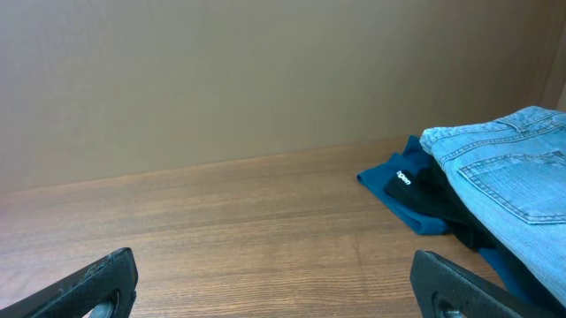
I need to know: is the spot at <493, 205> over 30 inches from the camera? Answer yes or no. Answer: No.
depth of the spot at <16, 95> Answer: Around 22.7 inches.
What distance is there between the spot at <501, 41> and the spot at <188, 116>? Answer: Around 24.7 inches.
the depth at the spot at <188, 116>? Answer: Around 23.6 inches.
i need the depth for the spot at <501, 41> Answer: Around 21.2 inches.
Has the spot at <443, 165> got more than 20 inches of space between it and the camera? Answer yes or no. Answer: No.
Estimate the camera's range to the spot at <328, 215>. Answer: Around 16.3 inches.
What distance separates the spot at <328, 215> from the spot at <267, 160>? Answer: Around 9.2 inches.
